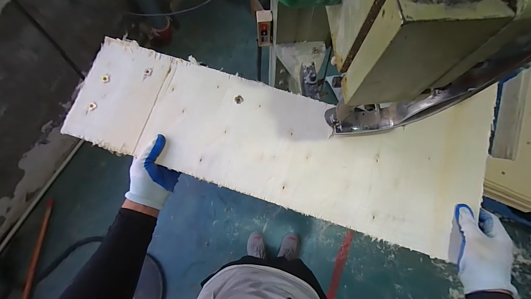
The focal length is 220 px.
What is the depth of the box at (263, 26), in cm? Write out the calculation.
Edges: (263, 10), (266, 46)
Real size ~ 12.4 cm
Size in the image = sqrt((266 - 263)**2 + (46 - 10)**2) = 36 px
Depth = focal length * real size / size in the image = 220 * 12.4 / 36 = 75.8 cm
